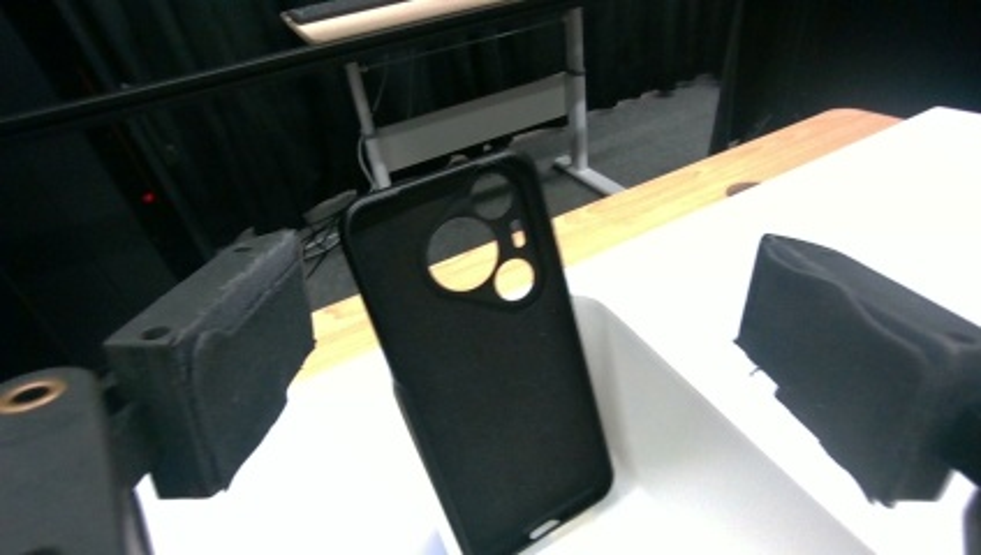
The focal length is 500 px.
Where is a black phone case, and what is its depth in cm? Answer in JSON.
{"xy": [482, 350], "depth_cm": 20.0}
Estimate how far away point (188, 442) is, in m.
0.065
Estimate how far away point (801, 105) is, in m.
1.353
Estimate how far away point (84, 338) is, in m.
1.144
